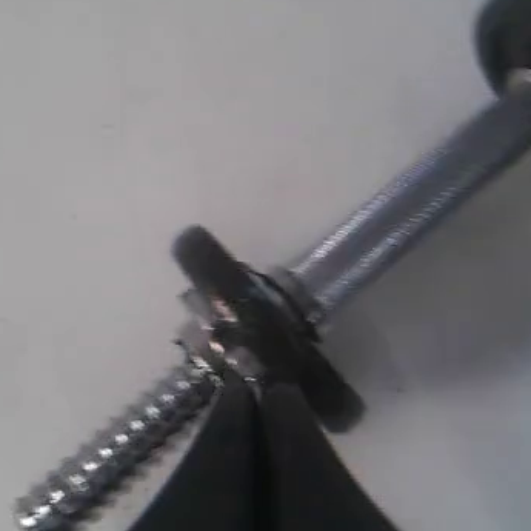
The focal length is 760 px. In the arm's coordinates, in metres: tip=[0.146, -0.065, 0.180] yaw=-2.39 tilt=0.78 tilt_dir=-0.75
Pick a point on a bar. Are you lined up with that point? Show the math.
Bar: pixel (405, 210)
Going straight down, the gripper lands at: (282, 519)
Error right in the picture ≈ 0.047 m
Error up in the picture ≈ 0.099 m
Picture right, in the arm's axes = (cos(yaw), sin(yaw)) = (cos(-2.39), sin(-2.39)) = (-0.731, -0.683)
Picture up, in the arm's axes = (-sin(yaw), cos(yaw)) = (0.683, -0.731)
Move = error right × picture right + error up × picture up = 0.047 × (-0.731, -0.683) + 0.099 × (0.683, -0.731) = (0.033, -0.104) m
New position = tip + move = (0.146, -0.065) + (0.033, -0.104) = (0.179, -0.169) m
Length of the move = √(0.033² + (-0.104)²) = 0.109 m
Lined up (within 0.02 m)? 0.109 ≥ 0.02, so no
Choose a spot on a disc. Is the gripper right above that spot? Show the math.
Disc: pixel (273, 342)
Going straight down, the gripper lands at: (282, 519)
Error right in the picture ≈ 0.001 m
Error up in the picture ≈ 0.043 m
Picture right, in the arm's axes = (cos(yaw), sin(yaw)) = (cos(-2.39), sin(-2.39)) = (-0.731, -0.683)
Picture up, in the arm's axes = (-sin(yaw), cos(yaw)) = (0.683, -0.731)
Move = error right × picture right + error up × picture up = 0.001 × (-0.731, -0.683) + 0.043 × (0.683, -0.731) = (0.029, -0.032) m
New position = tip + move = (0.146, -0.065) + (0.029, -0.032) = (0.175, -0.097) m
Length of the move = √(0.029² + (-0.032)²) = 0.043 m
Lined up (within 0.02 m)? 0.043 ≥ 0.02, so no
